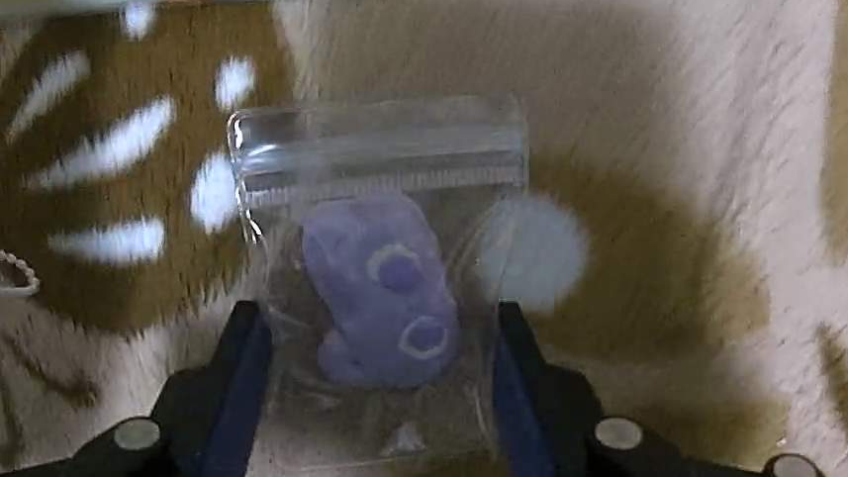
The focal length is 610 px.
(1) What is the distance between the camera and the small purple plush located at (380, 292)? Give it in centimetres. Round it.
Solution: about 13 centimetres
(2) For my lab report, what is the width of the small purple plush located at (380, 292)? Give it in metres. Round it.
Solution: about 0.03 metres
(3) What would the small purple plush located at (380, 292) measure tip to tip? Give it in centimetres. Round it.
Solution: about 4 centimetres
